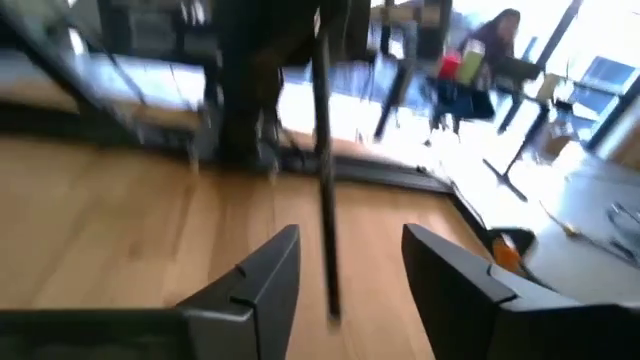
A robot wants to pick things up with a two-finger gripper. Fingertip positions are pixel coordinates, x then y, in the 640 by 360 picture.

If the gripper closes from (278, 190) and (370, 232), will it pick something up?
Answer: Yes

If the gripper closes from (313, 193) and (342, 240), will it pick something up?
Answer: Yes

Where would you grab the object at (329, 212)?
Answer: [[280, 209], [358, 224]]

